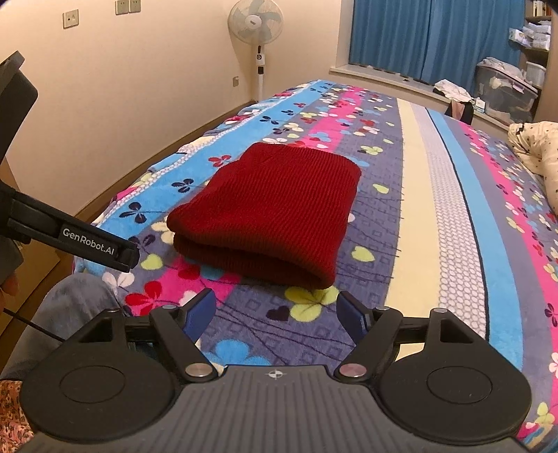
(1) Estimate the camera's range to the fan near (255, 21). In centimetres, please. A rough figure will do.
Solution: around 147 centimetres
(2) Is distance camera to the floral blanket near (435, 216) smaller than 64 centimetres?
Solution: yes
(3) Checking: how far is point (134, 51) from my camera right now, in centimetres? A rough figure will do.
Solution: around 100 centimetres
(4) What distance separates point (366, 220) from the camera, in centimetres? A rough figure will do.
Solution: around 49 centimetres
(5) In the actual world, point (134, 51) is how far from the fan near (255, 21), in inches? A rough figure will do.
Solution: around 39 inches
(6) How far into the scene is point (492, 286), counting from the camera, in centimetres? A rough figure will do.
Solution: around 37 centimetres
